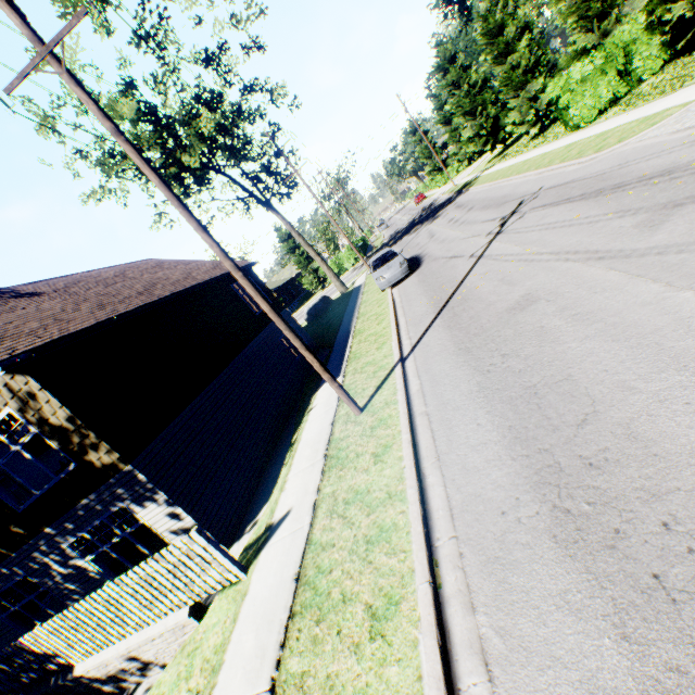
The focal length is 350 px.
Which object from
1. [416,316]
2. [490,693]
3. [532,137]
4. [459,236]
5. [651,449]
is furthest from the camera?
[532,137]

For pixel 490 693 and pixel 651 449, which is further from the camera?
pixel 651 449

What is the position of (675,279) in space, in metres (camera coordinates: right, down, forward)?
(4.67, -0.97, 4.95)

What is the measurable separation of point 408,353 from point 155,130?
83.1 ft

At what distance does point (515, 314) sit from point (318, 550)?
578 centimetres

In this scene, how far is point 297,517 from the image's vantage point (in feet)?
20.9

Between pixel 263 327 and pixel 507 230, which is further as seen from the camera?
pixel 263 327

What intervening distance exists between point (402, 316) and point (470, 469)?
8.50m

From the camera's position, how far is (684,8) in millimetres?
14086

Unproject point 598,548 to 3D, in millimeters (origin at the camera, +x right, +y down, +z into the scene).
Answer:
(2167, 1737, 2996)

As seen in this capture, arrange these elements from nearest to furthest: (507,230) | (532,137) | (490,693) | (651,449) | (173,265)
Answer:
1. (490,693)
2. (651,449)
3. (507,230)
4. (173,265)
5. (532,137)

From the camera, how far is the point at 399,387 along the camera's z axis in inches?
310

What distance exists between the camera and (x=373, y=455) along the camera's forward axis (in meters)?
6.32

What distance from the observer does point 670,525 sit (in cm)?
280

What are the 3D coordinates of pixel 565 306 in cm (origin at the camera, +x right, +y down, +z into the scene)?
(391, -73, 624)

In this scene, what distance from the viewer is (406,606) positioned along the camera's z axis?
361 centimetres

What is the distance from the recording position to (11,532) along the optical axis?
9.92 m

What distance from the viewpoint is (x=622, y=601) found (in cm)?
263

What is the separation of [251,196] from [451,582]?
95.4ft

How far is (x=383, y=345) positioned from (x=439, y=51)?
36036 millimetres

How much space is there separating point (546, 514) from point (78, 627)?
30.0 feet

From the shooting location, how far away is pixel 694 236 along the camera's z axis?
17.8 ft

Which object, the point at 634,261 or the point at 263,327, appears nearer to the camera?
the point at 634,261
